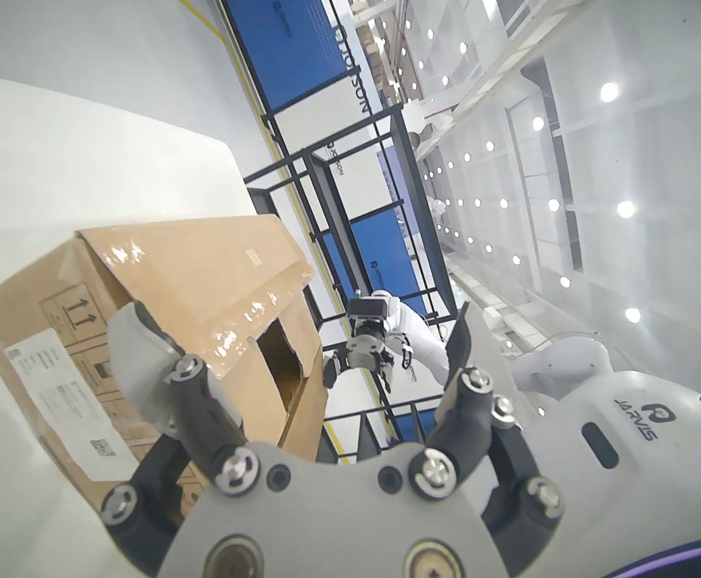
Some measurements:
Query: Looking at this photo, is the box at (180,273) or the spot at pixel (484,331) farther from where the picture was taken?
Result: the box at (180,273)
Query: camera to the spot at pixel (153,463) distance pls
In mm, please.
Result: about 76mm
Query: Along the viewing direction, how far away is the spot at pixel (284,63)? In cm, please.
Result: about 254.2cm
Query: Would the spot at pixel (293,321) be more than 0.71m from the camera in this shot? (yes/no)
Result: no
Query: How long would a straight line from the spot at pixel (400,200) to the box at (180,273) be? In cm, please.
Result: about 298.9cm
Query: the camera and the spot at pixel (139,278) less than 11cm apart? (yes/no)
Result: no
